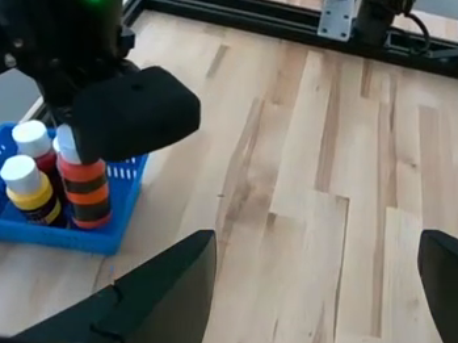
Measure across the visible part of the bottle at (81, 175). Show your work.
Actual size ≈ 3.3 cm
Edge pixels: (63, 180), (105, 169)
Apparent size = √((105 − 63)² + (180 − 169)²) = 43 px
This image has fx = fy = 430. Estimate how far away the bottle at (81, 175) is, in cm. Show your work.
Distance from the camera = focal length × actual size / apparent size = 430 × 3.3 / 43 = 33.0 cm
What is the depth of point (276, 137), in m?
0.54
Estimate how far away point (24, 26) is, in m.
0.22
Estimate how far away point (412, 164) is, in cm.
54.1
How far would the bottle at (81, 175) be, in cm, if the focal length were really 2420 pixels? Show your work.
Distance from the camera = focal length × actual size / apparent size = 2420 × 3.3 / 43 = 185.7 cm
